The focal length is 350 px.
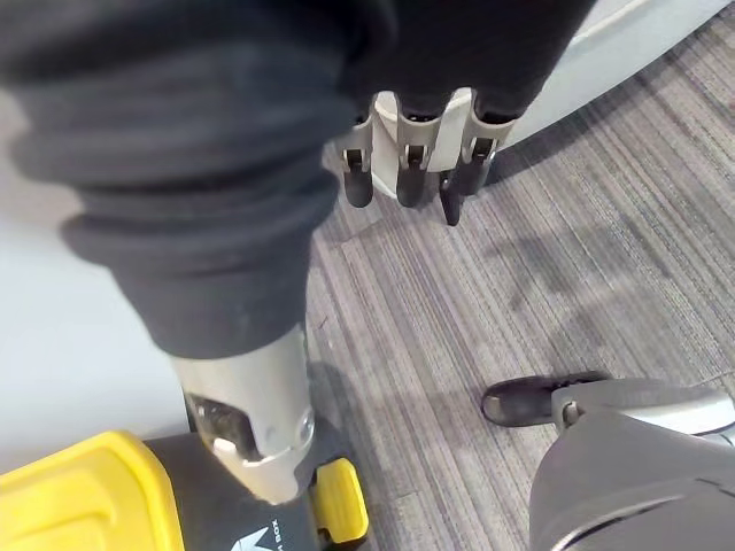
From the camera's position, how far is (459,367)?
1.980ft

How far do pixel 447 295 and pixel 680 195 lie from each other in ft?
1.27

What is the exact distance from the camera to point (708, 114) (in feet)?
1.80

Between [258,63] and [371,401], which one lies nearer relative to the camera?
[258,63]

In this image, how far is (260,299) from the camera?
0.06 meters

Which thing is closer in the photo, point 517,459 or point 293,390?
point 293,390

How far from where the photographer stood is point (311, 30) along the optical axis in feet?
0.14

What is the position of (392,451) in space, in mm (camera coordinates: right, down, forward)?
(59, 287, 615)

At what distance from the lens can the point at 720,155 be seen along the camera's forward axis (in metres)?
0.53

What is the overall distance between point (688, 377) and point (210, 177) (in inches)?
26.24

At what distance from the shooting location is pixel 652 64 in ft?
1.95

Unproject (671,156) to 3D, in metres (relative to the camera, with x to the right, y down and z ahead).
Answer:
(0.504, -0.214, 0.556)

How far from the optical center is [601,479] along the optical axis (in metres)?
0.18

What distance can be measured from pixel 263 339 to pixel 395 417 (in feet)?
2.01

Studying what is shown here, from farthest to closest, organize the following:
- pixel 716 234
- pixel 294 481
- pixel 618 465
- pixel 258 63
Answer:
pixel 716 234
pixel 618 465
pixel 294 481
pixel 258 63

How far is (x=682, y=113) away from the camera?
563mm

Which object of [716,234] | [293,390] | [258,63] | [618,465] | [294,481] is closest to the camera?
[258,63]

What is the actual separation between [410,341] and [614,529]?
0.51 m

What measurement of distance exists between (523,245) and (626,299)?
17.2 cm

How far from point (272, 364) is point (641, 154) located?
740mm

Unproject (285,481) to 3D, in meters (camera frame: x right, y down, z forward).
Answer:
(-0.019, 0.051, 0.092)

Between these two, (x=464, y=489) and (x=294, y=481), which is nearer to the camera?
(x=294, y=481)

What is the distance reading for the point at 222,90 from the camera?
40mm
